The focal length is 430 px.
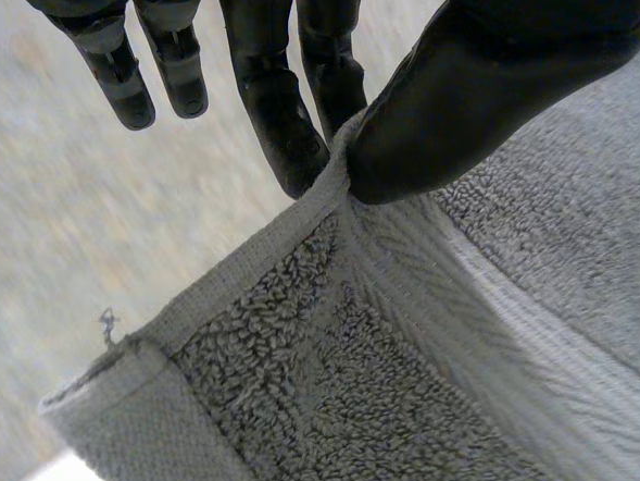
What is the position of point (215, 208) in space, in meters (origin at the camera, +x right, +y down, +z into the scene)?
(-0.135, -0.042, 0.552)

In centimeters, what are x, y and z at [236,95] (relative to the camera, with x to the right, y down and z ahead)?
(-10.9, -18.8, 55.1)

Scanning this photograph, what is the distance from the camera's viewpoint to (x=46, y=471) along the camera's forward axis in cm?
48.1

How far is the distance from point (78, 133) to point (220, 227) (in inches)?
7.68

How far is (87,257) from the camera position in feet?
1.63

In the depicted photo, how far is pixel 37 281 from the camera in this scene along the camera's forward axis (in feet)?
1.57

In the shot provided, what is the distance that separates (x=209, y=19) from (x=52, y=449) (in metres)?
0.56

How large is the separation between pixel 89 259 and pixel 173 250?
3.73 inches

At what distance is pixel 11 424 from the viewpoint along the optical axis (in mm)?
480

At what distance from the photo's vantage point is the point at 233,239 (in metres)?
0.56

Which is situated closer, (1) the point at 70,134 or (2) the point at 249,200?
(1) the point at 70,134

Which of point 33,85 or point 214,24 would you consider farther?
point 214,24

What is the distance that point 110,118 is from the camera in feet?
1.63

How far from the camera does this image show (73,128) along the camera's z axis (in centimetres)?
48.2

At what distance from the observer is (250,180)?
566 millimetres

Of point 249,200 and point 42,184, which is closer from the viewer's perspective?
point 42,184

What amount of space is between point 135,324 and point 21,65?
1.040 feet

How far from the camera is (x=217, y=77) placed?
54.0cm

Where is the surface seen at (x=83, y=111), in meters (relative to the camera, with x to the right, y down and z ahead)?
(-0.273, -0.148, 0.484)

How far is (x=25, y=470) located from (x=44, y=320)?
17.5 centimetres

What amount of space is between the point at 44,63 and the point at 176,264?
0.27m
